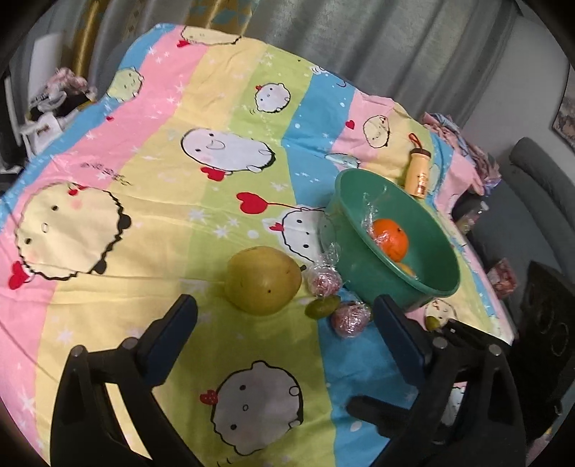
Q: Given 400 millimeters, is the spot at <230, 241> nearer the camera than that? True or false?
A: true
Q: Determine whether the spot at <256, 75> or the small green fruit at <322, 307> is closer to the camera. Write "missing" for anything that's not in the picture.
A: the small green fruit at <322, 307>
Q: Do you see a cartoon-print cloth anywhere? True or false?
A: true
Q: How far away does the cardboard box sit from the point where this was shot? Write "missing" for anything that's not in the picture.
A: missing
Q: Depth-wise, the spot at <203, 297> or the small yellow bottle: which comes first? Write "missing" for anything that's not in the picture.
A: the spot at <203, 297>
